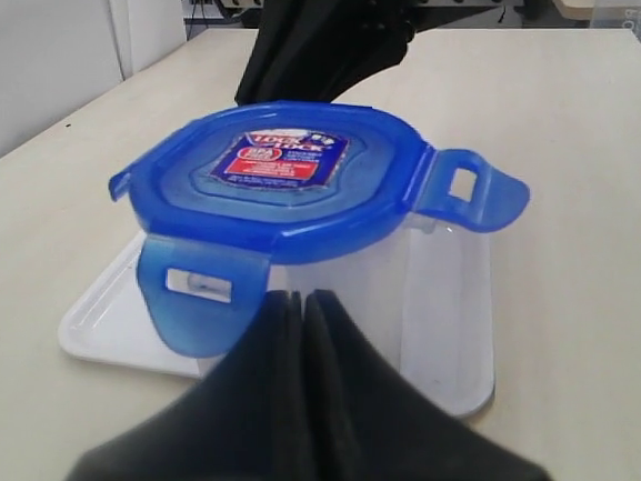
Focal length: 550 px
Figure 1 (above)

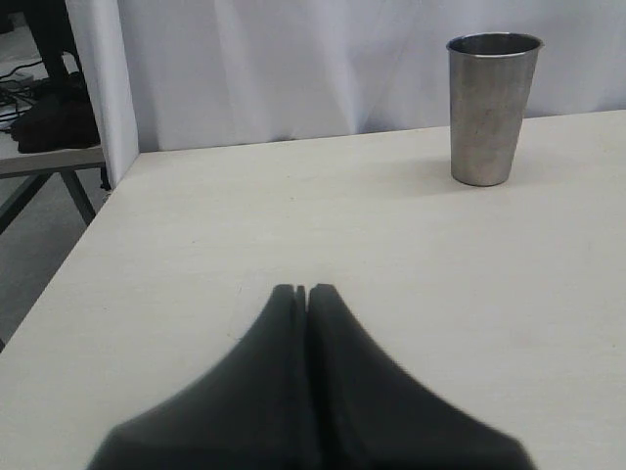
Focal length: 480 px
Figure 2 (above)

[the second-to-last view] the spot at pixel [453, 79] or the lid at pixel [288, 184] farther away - The spot at pixel [453, 79].
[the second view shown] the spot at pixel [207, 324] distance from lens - 38.9 centimetres.
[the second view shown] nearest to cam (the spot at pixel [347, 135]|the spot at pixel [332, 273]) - The spot at pixel [332, 273].
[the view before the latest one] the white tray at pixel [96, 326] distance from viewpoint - 36.1 centimetres.
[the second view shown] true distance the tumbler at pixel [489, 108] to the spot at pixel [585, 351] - 24.6 centimetres.
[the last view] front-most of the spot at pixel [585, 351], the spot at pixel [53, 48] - The spot at pixel [585, 351].
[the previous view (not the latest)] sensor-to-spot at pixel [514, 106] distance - 60.3 centimetres.
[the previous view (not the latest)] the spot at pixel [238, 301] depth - 13.0 centimetres.
